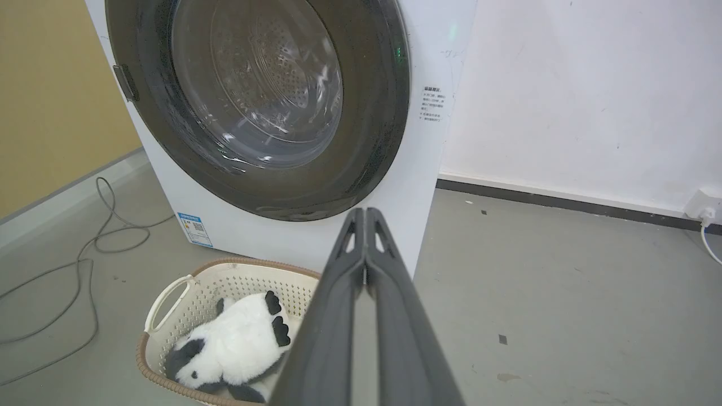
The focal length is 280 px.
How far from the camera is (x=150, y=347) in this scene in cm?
44.3

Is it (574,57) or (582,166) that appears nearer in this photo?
(574,57)

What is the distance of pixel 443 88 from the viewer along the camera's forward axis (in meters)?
0.369

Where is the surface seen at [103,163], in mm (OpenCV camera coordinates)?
(-961, -143, 1004)

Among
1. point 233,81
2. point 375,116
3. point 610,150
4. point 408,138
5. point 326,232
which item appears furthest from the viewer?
point 610,150

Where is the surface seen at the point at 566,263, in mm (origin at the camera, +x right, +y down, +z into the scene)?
(597, 180, 782)

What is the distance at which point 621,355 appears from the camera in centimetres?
57.1

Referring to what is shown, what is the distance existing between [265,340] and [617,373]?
0.716 meters

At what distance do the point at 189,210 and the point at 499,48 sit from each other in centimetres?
92.8

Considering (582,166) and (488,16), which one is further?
(582,166)

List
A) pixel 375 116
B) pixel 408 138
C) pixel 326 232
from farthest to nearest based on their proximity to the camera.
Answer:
pixel 326 232 > pixel 408 138 > pixel 375 116

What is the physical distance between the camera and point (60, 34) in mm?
786

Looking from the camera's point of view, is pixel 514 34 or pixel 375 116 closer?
pixel 375 116

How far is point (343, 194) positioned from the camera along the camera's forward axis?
464 mm

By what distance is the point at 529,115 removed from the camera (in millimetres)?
836

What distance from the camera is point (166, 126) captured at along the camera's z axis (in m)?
0.502

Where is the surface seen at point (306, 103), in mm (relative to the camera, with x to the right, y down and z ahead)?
(-93, -171, 481)

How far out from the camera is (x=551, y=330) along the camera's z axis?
623 mm

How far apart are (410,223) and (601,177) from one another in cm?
80.1

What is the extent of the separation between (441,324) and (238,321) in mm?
434

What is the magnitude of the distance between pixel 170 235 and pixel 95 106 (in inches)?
22.40

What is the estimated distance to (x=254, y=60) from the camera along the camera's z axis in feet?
1.513

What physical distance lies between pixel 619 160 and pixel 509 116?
0.383 metres
